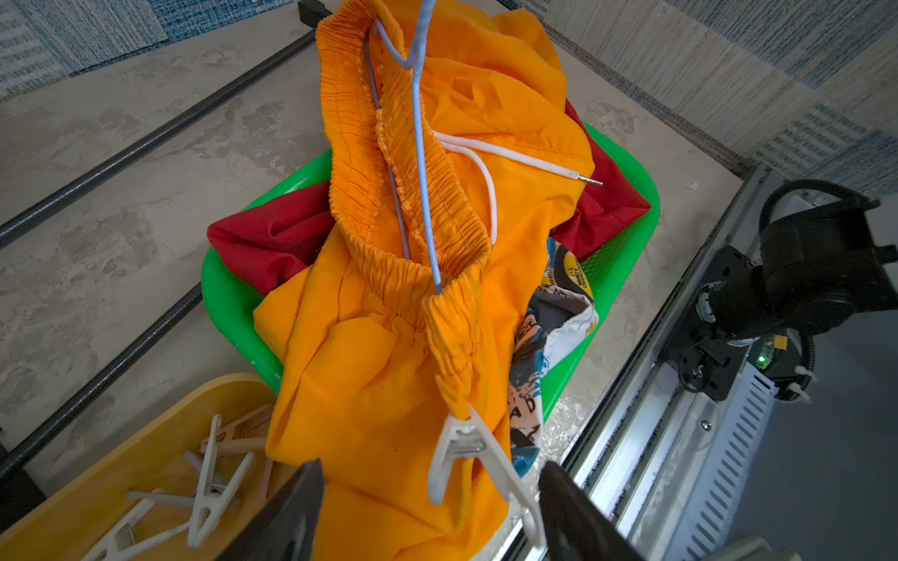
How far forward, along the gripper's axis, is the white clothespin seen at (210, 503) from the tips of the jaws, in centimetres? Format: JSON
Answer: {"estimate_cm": 6.6}
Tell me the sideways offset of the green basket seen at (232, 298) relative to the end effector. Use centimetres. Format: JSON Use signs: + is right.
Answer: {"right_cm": -13.8}
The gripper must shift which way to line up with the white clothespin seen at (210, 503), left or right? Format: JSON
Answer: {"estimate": "left"}
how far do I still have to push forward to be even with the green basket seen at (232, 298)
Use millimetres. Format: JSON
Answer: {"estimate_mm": 123}
